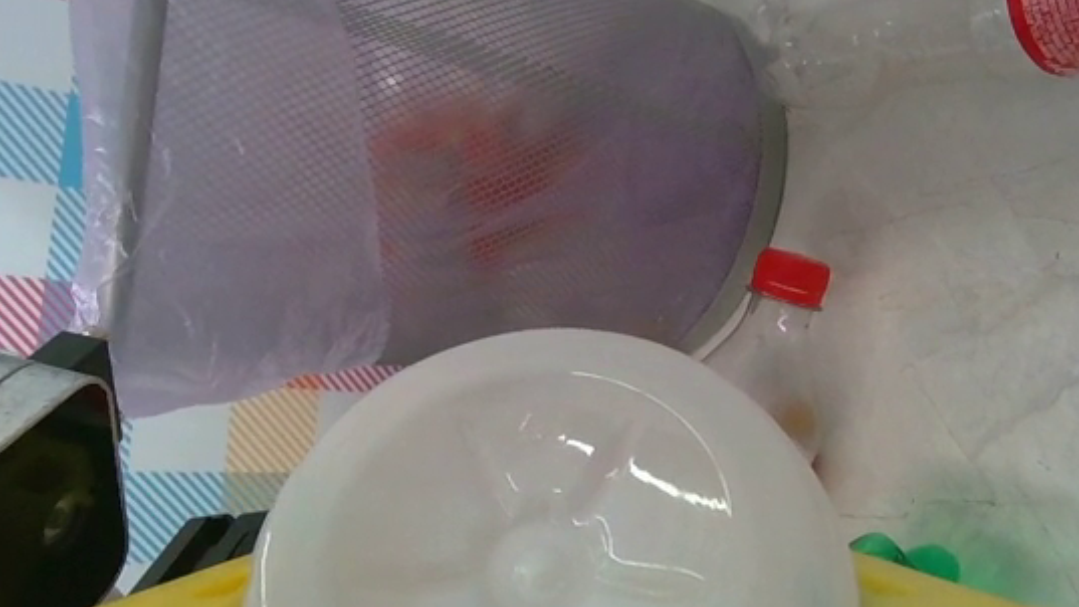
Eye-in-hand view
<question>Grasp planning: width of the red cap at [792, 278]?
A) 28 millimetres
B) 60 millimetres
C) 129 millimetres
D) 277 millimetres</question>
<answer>A</answer>
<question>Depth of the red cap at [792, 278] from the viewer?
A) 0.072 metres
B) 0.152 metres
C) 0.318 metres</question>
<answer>C</answer>
